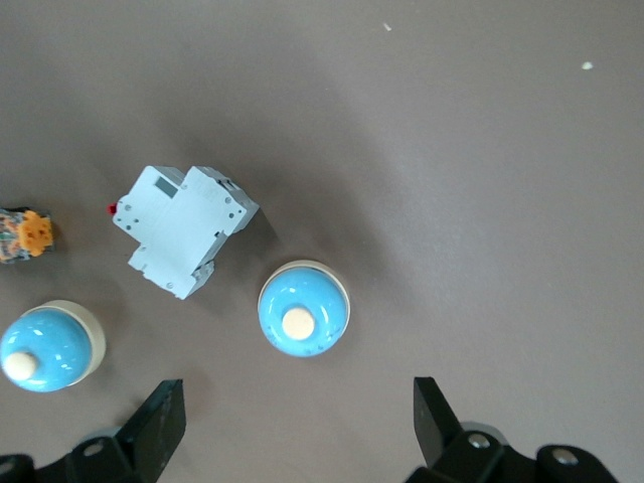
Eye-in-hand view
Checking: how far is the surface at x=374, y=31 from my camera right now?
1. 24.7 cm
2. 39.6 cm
1
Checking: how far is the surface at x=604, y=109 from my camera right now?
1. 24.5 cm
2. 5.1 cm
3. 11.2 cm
1
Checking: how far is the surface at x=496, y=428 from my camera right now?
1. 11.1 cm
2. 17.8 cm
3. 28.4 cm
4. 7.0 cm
3
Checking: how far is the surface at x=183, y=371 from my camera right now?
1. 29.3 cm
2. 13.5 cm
1
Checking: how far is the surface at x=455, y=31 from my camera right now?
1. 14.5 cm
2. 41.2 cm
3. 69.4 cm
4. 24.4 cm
4
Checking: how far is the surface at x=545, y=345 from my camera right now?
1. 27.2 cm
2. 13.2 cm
1
